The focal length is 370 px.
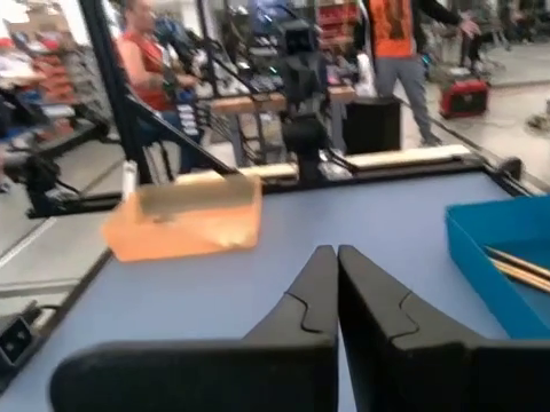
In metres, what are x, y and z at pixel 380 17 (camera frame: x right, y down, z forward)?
(0.699, -1.239, 2.376)

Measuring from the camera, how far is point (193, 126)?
2.167 metres

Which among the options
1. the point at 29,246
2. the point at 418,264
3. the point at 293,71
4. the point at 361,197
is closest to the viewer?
the point at 418,264

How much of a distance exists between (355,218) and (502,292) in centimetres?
30.0

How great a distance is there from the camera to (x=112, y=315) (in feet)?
1.644

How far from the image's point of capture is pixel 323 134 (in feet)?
2.435

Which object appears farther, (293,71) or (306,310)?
(293,71)

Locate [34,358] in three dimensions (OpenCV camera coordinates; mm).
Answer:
(-284, 182, 448)

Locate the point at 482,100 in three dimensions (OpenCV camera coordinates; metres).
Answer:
(2.459, -1.252, 4.209)

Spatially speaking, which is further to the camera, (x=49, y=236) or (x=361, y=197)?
(x=49, y=236)

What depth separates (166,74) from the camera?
2.233 meters

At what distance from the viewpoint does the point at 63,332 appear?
0.485m

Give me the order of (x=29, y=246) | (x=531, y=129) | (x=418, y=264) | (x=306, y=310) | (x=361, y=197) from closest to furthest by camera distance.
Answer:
(x=306, y=310)
(x=418, y=264)
(x=361, y=197)
(x=29, y=246)
(x=531, y=129)

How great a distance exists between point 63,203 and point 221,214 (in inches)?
15.61

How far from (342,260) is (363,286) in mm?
16

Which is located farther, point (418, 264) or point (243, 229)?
point (243, 229)

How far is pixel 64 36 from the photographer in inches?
170.39

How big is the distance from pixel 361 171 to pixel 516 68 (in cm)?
564.0

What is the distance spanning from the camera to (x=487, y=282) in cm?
40.1

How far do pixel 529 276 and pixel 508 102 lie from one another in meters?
4.990

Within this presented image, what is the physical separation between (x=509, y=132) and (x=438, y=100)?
150.5cm

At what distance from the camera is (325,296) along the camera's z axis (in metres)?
0.072

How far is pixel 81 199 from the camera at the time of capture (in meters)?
0.870
